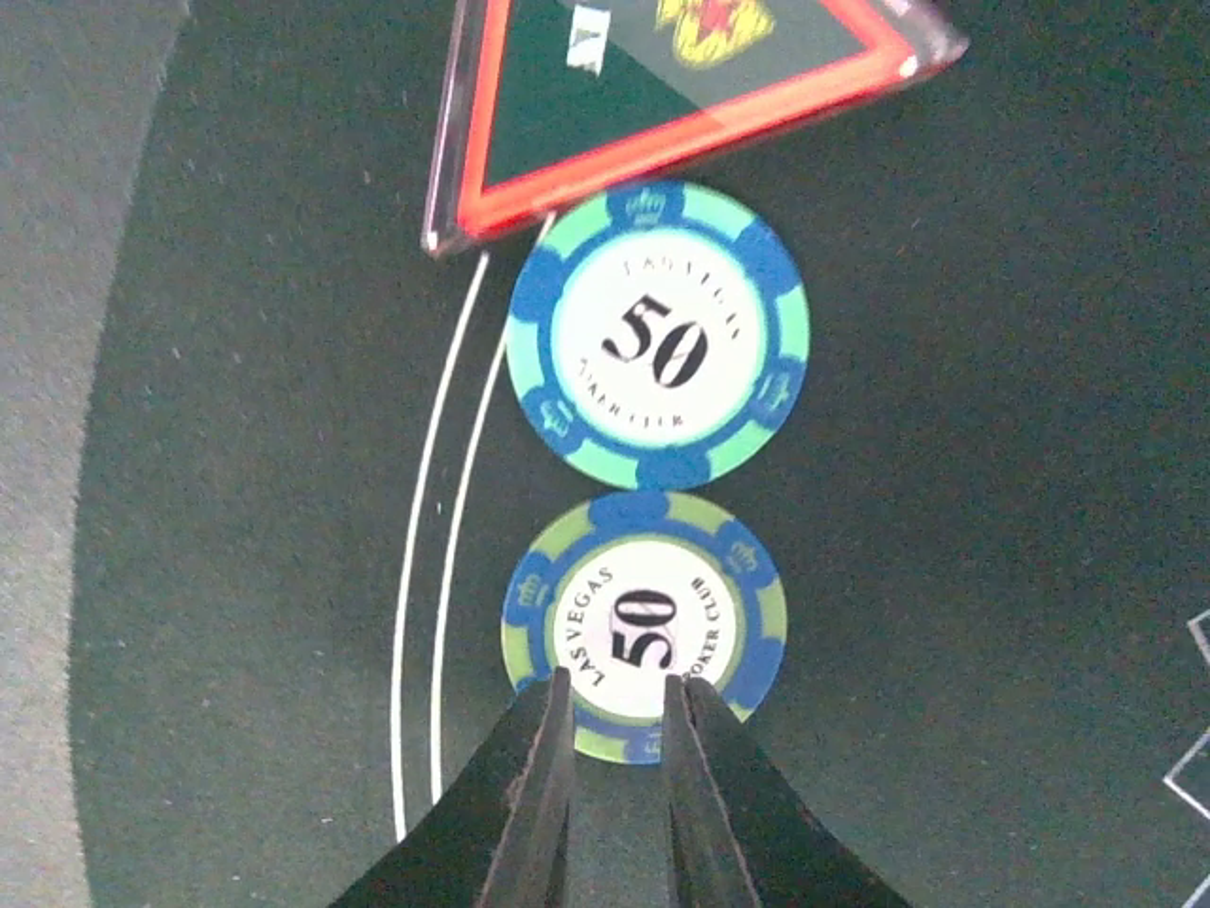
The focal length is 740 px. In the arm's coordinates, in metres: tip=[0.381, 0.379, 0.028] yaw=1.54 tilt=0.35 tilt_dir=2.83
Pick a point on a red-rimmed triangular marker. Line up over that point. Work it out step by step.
Red-rimmed triangular marker: at (662, 95)
Going straight down, the gripper lands at: (612, 684)
Error right in the picture ≈ 0.007 m
Error up in the picture ≈ 0.078 m
Picture right, in the arm's axes = (cos(yaw), sin(yaw)) = (cos(1.54), sin(1.54)) = (0.031, 1.000)
Picture up, in the arm's axes = (-sin(yaw), cos(yaw)) = (-1.000, 0.031)
Move = error right · picture right + error up · picture up = 0.007 · (0.031, 1.000) + 0.078 · (-1.000, 0.031) = (-0.078, 0.009) m
Target = tip + move = (0.381, 0.379) + (-0.078, 0.009) = (0.303, 0.388) m
Length of the move = √((-0.078)² + 0.009²) = 0.079 m
Lined up to begin with (within 0.02 m)? 0.079 ≥ 0.02, so no
